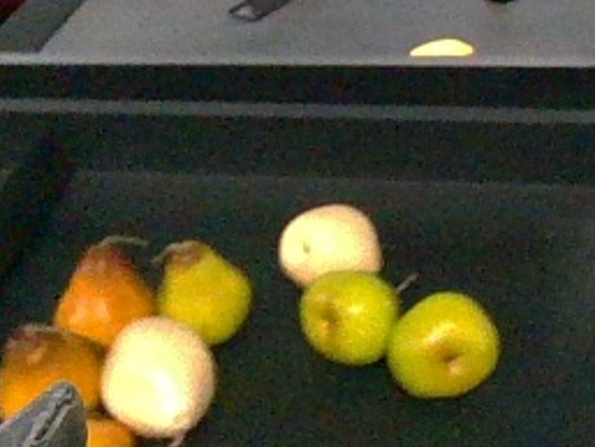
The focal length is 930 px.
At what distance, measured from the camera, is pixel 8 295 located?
808mm

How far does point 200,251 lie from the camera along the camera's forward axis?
0.748 m

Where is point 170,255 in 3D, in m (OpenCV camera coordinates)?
(-0.105, 0.027, 0.787)

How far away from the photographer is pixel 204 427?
2.169 feet

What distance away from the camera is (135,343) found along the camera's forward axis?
2.111ft

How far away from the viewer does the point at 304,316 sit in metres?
0.698

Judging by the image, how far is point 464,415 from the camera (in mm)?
657

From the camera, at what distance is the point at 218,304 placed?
713 mm

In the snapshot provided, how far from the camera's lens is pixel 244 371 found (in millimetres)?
708

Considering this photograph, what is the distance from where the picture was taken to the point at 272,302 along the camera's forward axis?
0.774m
